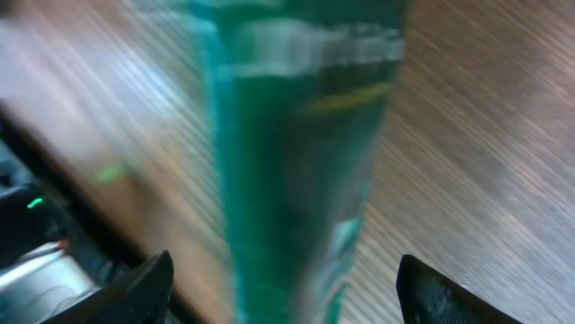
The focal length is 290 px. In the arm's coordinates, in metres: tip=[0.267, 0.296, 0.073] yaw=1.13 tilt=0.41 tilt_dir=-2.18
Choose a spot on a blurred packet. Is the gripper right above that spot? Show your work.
Blurred packet: pixel (296, 162)
Where the gripper would land: (344, 173)
Error right in the picture ≈ -0.029 m
Error up in the picture ≈ 0.002 m
Picture right, in the arm's axes = (cos(yaw), sin(yaw)) = (cos(1.13), sin(1.13)) = (0.427, 0.904)
Picture up, in the arm's axes = (-sin(yaw), cos(yaw)) = (-0.904, 0.427)
Move = error right × picture right + error up × picture up = -0.029 × (0.427, 0.904) + 0.002 × (-0.904, 0.427) = (-0.014, -0.025) m
Goal = tip + move = (0.267, 0.296) + (-0.014, -0.025) = (0.253, 0.271) m
Length of the move = √((-0.014)² + (-0.025)²) = 0.029 m
Lined up (within 0.02 m)? 0.029 ≥ 0.02, so no
